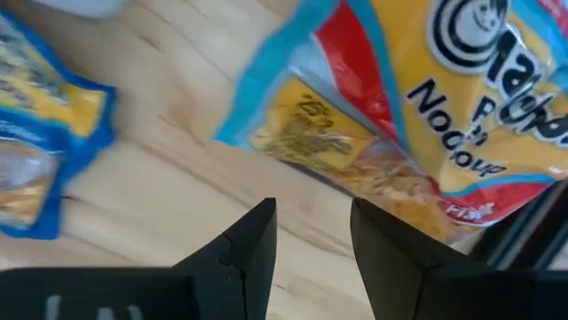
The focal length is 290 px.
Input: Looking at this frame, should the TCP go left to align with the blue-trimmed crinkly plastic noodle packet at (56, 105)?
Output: yes
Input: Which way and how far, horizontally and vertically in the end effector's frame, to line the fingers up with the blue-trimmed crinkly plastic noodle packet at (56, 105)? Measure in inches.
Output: left: 5.4in, then up: 1.2in
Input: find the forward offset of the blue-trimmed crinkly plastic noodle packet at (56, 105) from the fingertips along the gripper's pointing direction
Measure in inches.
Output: 2.4in
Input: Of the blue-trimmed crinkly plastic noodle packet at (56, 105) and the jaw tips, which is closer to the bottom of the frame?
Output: the jaw tips
